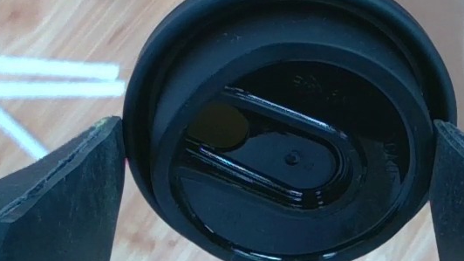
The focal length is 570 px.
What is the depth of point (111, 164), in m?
0.132
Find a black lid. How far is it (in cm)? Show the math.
Location: (290, 92)
Edge pixels: (135, 65), (431, 168)
Size in pixels = sqrt((431 - 135)**2 + (168 - 65)**2) = 313 px
Real size ~ 7.6 cm
Distance = focal length * real size / size in pixels = 570 * 7.6 / 313 = 13.8 cm
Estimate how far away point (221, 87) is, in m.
0.125
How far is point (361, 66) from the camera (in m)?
0.126
